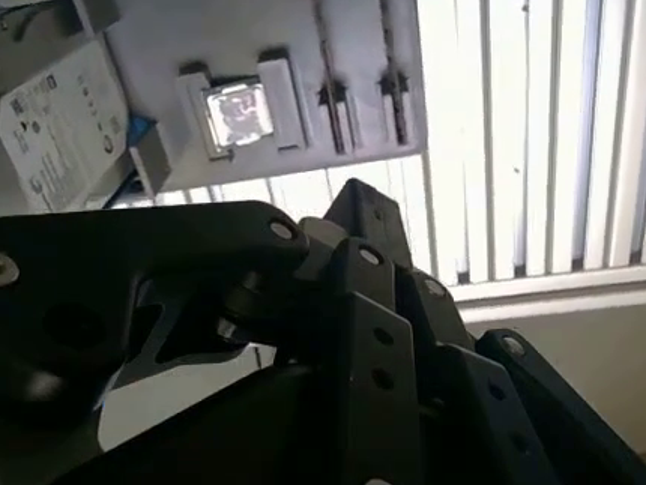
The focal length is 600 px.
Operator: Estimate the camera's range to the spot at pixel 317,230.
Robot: 12.8 centimetres
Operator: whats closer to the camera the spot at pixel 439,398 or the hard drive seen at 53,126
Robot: the spot at pixel 439,398
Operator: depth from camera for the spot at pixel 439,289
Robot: 12.6 centimetres
